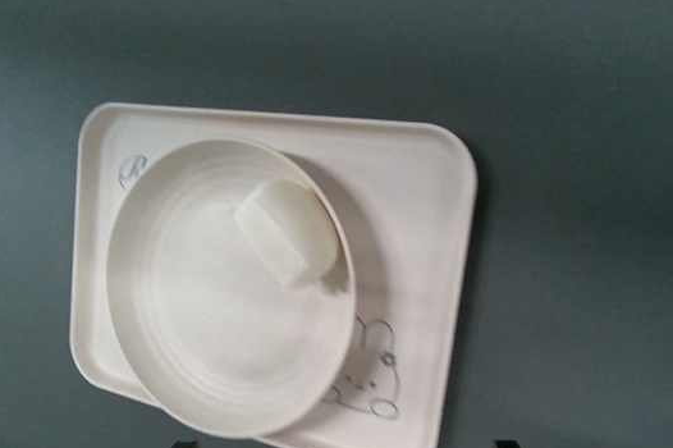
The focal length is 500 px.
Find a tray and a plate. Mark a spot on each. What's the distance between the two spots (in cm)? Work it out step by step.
Tray: at (398, 179), depth ≈ 30.5 cm
Plate: at (236, 351), depth ≈ 35.8 cm
Offset across the image ≈ 16.1 cm
Depth offset = 35.8 - 30.5 = 5.3 cm
Straight-line distance = √(offset across the image² + depth offset²) = √(16.1² + 5.3²) = 16.9 cm
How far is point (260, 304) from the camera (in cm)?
34.8
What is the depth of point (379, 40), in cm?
30.6
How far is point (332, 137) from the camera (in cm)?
31.8
